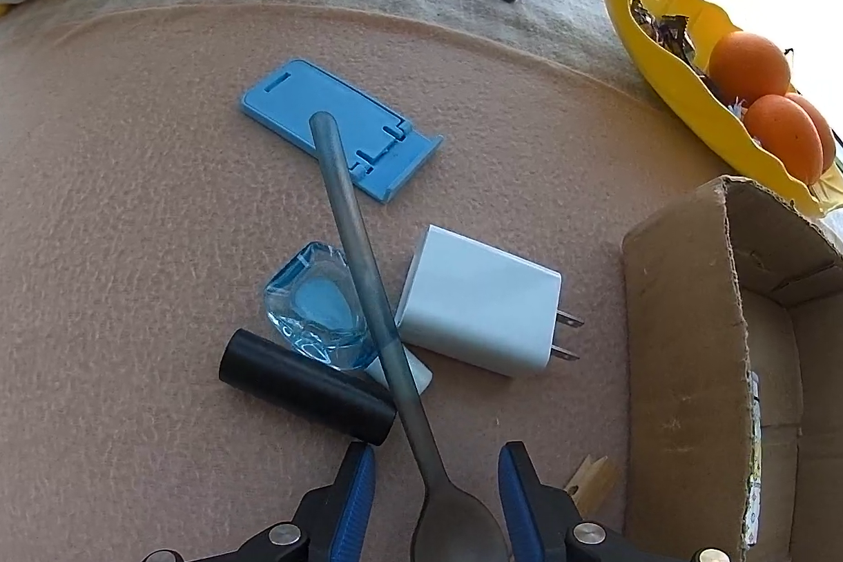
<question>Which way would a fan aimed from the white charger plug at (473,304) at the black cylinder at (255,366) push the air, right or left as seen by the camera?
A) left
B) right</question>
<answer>A) left</answer>
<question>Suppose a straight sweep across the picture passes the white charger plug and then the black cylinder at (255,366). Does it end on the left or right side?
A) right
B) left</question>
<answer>B) left</answer>
